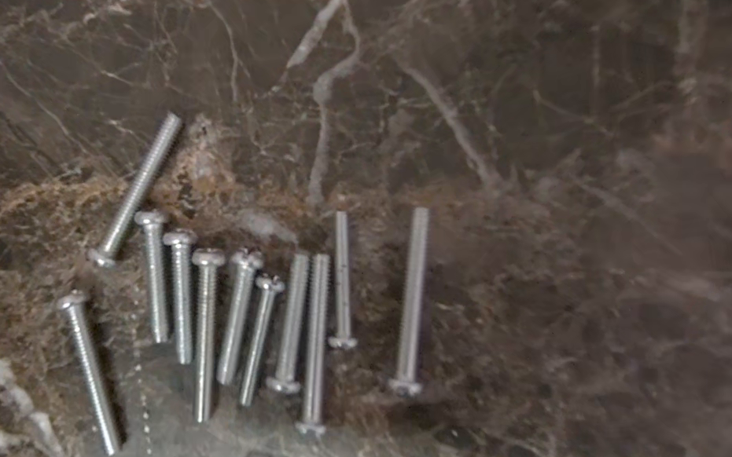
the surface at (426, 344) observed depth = 6 in
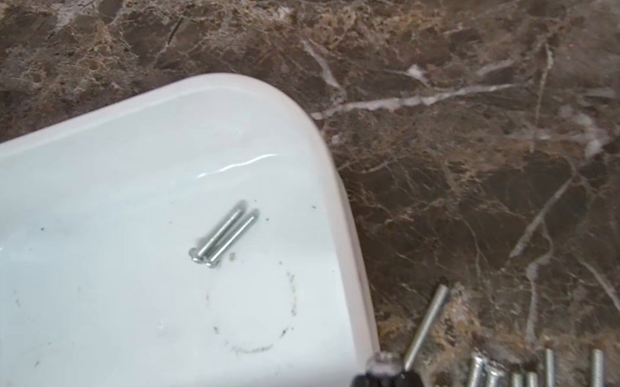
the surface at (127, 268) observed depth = 9 in
